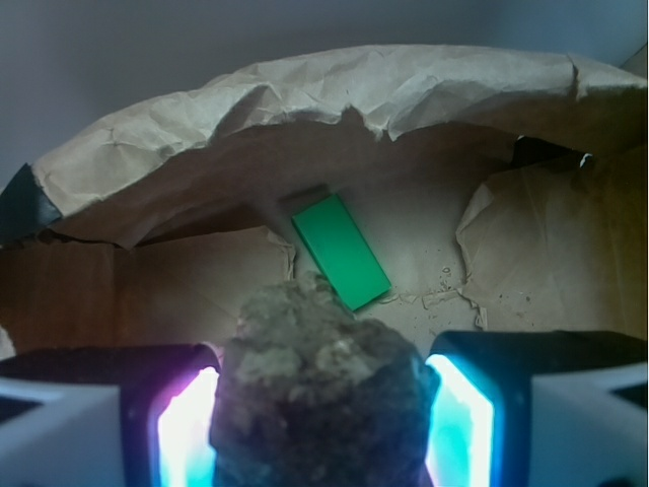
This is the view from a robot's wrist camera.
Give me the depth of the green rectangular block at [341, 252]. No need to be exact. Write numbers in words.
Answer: Nineteen centimetres.
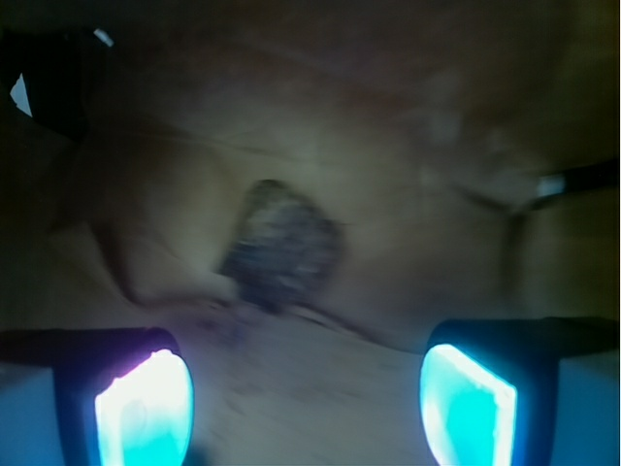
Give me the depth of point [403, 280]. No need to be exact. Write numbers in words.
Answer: Ten centimetres.
